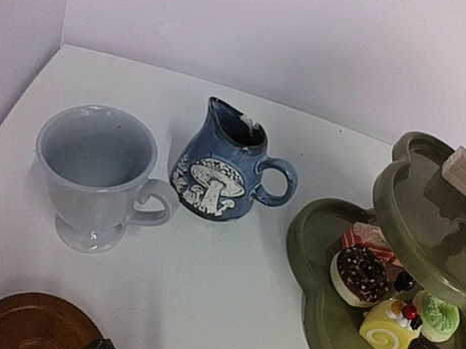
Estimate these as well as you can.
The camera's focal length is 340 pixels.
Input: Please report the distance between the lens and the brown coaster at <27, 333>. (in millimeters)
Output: 184 mm
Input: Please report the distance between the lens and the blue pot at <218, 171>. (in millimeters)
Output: 307 mm
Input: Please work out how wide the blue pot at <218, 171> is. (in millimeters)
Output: 111 mm
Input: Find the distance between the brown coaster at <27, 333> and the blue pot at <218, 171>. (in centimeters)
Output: 21.0 cm
